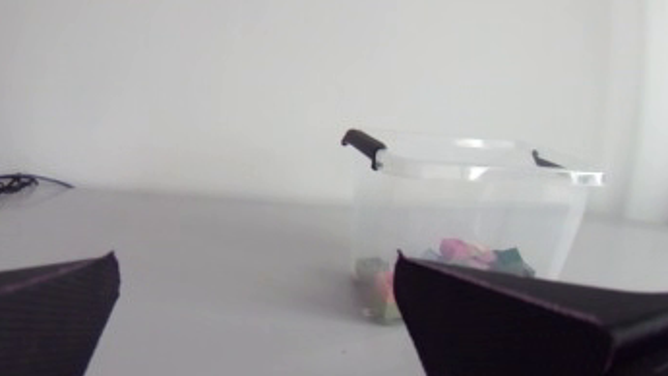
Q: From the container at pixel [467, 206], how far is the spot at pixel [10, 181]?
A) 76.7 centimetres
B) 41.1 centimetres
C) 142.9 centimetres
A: A)
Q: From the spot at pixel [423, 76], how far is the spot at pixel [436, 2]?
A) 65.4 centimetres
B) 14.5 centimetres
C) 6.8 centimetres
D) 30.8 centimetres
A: B)
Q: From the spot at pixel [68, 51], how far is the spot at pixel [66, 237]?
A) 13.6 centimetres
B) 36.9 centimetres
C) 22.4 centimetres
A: B)
